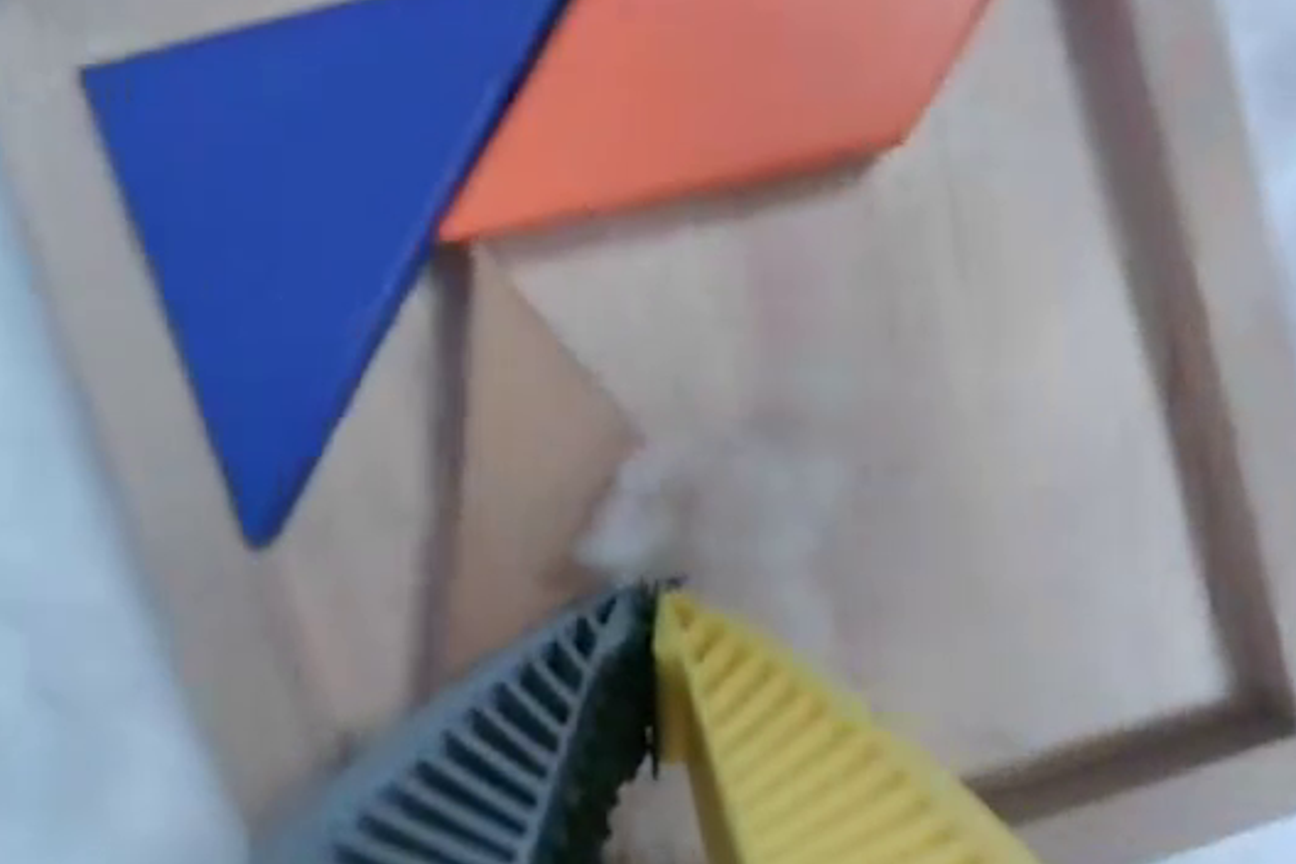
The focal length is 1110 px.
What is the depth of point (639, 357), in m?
0.116
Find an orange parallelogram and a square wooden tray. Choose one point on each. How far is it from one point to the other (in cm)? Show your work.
Orange parallelogram: at (744, 47), depth ≈ 10.6 cm
Square wooden tray: at (1088, 590), depth ≈ 12.5 cm
Difference in the image plane ≈ 6.7 cm
Depth difference = 12.5 − 10.6 = 1.9 cm
Distance = √(difference in the image plane² + depth difference²) = √(6.7² + 1.9²) = 7.0 cm
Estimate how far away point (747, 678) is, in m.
0.110
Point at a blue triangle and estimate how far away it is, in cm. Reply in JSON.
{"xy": [290, 153], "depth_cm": 10.6}
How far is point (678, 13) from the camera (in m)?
0.106
